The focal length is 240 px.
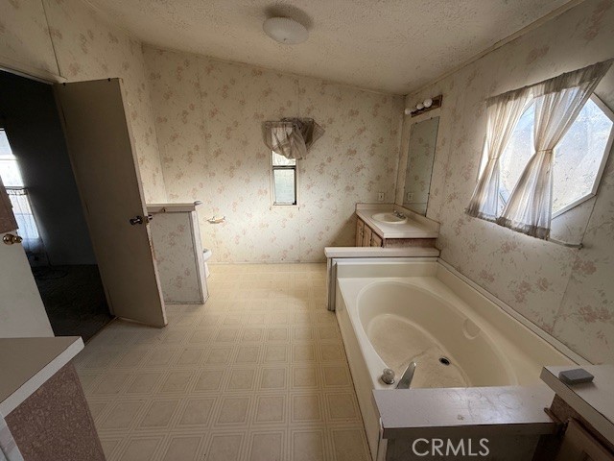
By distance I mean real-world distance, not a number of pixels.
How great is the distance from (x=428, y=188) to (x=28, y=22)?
3.25m

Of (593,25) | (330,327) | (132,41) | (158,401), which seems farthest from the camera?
(132,41)

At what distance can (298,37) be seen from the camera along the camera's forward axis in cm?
174

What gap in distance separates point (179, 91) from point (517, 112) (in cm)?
322

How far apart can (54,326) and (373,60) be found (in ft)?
11.9

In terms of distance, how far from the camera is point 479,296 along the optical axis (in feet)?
5.38

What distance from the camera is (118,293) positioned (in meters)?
2.10

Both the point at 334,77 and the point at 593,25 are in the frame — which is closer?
the point at 593,25

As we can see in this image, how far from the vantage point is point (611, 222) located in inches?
37.8

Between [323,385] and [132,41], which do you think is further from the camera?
[132,41]

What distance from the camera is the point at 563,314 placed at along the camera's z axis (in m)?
1.15

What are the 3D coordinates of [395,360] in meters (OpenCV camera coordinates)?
(0.64, 0.94, 1.70)

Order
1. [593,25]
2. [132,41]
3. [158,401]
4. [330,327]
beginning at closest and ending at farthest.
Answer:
1. [593,25]
2. [158,401]
3. [330,327]
4. [132,41]

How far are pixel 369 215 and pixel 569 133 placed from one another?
202 centimetres

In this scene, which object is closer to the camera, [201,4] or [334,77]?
[201,4]

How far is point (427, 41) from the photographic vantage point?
161cm

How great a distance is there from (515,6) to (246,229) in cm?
305

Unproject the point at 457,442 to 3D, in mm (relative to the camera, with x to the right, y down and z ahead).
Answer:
(471, 664, 739)

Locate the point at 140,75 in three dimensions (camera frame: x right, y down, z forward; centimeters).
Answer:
(-185, -172, 262)

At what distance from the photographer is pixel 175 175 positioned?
3.04 meters

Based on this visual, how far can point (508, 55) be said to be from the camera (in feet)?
4.62

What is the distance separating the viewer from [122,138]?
5.45ft

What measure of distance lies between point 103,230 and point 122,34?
1994mm
